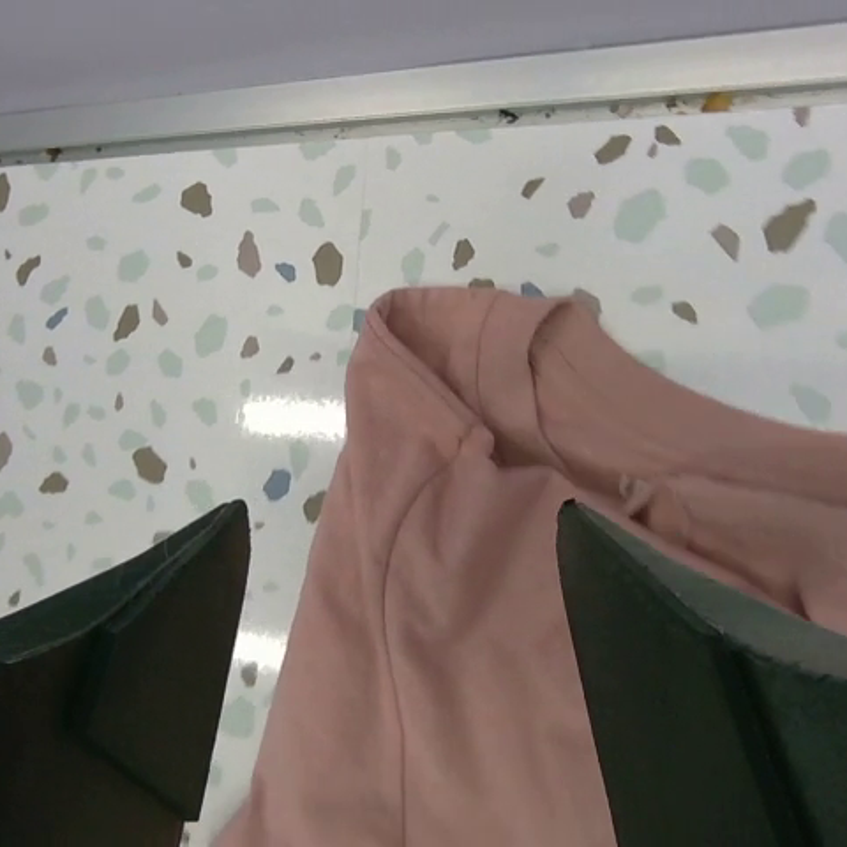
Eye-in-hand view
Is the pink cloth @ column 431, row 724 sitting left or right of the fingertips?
Right.

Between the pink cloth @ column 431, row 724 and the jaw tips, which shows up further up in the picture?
The jaw tips.

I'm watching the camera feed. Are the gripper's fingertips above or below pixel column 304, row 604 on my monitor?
Above.

